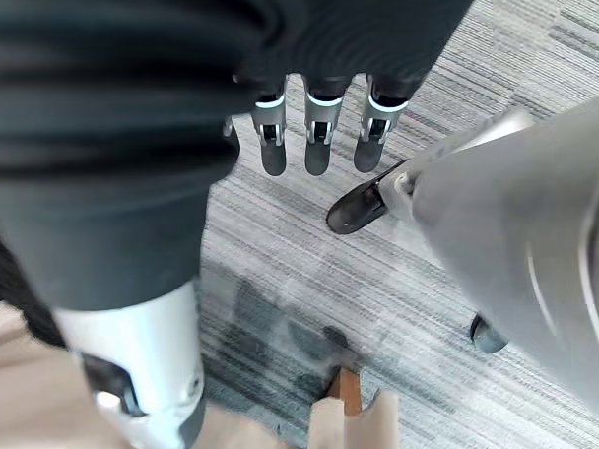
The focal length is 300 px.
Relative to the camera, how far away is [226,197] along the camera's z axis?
0.622 metres

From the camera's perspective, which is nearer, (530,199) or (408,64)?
(408,64)

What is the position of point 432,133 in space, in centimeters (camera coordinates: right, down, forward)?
(24.5, -16.7, 55.7)

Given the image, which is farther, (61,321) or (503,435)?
(503,435)

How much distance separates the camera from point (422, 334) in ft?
1.906

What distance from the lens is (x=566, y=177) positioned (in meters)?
0.119

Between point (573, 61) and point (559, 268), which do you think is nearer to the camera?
point (559, 268)

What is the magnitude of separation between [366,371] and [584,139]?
0.582 metres

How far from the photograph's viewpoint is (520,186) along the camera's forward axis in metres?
0.141

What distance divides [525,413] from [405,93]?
729mm

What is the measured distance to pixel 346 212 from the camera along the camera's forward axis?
565 mm

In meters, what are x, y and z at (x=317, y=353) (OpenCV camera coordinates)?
(0.038, 0.270, 0.608)

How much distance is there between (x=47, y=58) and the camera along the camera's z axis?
0.041 m

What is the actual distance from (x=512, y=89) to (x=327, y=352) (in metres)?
0.596

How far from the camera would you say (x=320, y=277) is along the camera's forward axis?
603 mm

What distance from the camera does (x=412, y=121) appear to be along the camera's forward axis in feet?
1.841

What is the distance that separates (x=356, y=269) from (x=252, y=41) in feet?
1.850

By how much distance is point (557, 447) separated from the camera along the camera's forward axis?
55.8cm

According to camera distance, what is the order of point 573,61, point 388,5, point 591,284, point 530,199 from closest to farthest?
point 388,5 < point 591,284 < point 530,199 < point 573,61

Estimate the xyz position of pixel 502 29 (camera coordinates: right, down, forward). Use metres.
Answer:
(0.352, -0.339, 0.529)

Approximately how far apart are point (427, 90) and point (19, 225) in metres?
0.627

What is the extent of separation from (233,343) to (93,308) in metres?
0.628

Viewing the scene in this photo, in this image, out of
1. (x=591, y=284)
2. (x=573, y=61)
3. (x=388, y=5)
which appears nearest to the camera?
(x=388, y=5)
